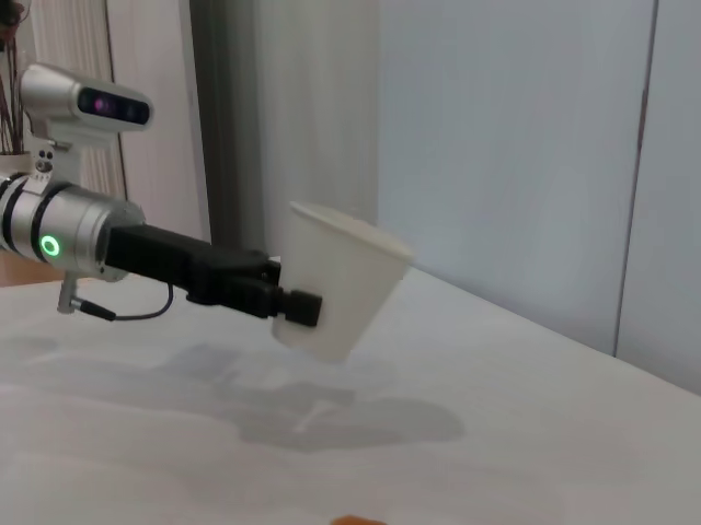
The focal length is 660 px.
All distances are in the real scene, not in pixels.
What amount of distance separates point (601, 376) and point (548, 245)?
5.94 inches

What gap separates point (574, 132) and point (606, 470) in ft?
1.03

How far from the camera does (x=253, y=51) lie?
1.70m

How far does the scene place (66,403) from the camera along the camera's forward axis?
493 mm

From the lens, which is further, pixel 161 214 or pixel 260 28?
pixel 161 214

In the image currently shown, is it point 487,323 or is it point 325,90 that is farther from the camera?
point 325,90

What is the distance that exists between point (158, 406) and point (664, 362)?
40.5 centimetres

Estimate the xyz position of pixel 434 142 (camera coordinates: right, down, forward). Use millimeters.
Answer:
(91, -146, 794)

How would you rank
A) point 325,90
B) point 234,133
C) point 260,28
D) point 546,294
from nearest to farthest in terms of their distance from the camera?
point 546,294 → point 325,90 → point 260,28 → point 234,133

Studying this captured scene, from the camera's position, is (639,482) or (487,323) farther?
(487,323)

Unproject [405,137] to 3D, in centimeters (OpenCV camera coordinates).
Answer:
(6.1, -16.3, 84.7)

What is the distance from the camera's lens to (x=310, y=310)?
1.321 ft

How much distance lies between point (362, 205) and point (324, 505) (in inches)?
38.30

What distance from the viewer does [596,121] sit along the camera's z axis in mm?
583

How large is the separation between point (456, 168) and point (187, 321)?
1.128 ft

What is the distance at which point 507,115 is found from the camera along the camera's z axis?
67.9cm

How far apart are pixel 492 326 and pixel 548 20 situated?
0.964 ft

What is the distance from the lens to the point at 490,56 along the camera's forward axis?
69.1 cm

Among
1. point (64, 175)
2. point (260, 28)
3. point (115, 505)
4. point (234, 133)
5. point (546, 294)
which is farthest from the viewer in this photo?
point (234, 133)

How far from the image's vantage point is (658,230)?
0.54 m

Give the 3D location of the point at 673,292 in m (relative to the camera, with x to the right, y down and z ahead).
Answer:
(0.253, 0.023, 0.539)

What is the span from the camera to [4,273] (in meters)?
2.35

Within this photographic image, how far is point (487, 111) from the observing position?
704 mm
